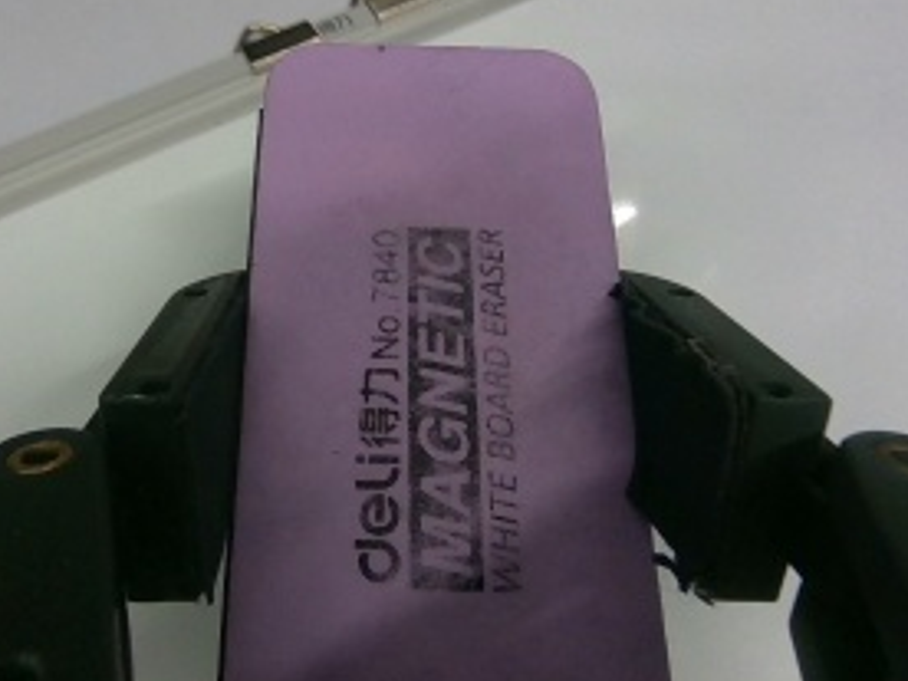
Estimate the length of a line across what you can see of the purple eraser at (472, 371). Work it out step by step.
Actual size ~ 4.4 cm
Opposite edges: (248, 371), (623, 371)
Size in the image = 623 - 248 = 375 px
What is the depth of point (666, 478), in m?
0.08
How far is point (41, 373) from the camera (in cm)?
14.1
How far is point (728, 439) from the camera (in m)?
0.07
